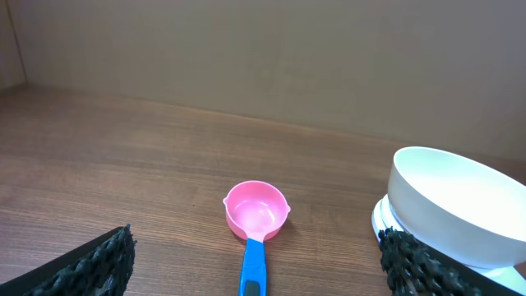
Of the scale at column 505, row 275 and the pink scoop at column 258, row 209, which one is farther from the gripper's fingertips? the scale
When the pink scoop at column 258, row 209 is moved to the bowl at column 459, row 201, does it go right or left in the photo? right
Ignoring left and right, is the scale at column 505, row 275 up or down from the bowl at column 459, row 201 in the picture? down
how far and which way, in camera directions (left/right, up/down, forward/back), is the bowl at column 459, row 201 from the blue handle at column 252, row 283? right 27.9 centimeters, up 5.2 centimeters and forward 11.7 centimeters
